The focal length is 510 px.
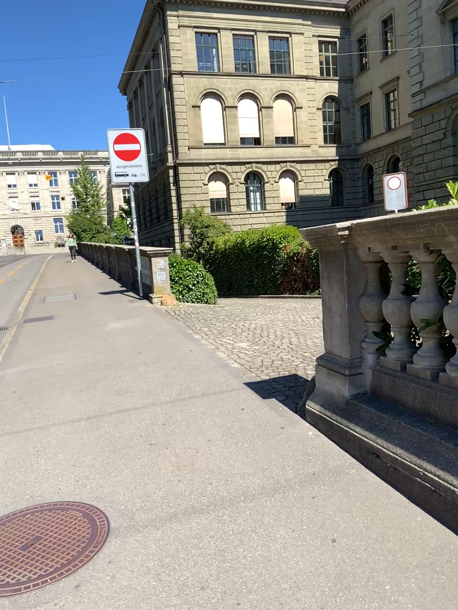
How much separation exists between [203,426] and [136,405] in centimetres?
81

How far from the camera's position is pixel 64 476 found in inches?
120

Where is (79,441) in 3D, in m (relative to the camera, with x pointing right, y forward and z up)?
(-1.07, 3.58, -0.97)

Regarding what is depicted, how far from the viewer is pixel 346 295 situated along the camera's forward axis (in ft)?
10.6

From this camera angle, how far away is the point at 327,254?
336cm

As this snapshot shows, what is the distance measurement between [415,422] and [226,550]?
1.17m

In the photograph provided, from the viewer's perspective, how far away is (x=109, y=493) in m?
2.80

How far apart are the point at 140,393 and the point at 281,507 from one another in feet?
7.14

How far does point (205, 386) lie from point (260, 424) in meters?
0.97

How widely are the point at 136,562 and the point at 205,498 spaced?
1.78 ft

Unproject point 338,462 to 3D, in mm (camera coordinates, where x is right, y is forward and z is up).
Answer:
(632, 2947, -925)

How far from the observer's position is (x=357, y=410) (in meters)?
3.05

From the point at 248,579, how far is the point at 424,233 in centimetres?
180

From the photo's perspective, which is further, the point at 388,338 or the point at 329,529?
the point at 388,338

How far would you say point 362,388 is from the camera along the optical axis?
3.16 metres

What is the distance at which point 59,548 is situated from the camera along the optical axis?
2312 millimetres

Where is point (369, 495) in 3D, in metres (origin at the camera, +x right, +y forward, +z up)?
(0.71, 2.58, -0.98)

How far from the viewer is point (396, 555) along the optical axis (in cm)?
212

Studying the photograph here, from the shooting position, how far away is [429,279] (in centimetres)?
268
